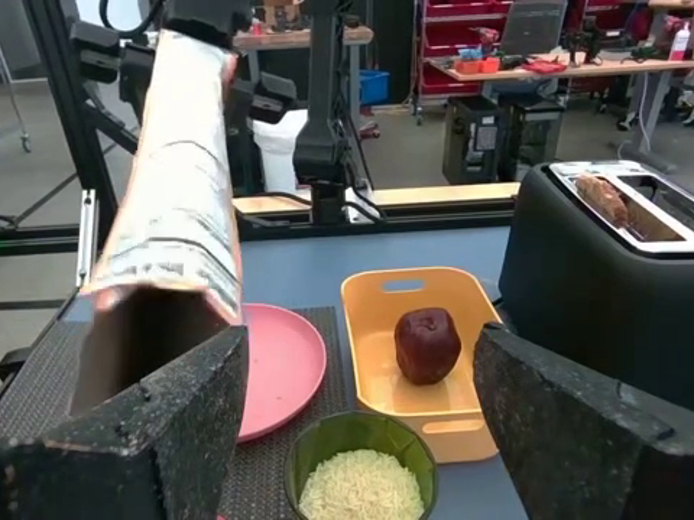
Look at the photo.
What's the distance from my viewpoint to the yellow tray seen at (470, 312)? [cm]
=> roughly 49.1 cm
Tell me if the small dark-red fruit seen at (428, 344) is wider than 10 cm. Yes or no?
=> no
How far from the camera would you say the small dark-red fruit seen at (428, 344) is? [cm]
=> roughly 42.4 cm
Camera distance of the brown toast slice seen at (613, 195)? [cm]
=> roughly 39.3 cm
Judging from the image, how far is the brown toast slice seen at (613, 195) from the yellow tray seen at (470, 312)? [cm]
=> roughly 17.2 cm
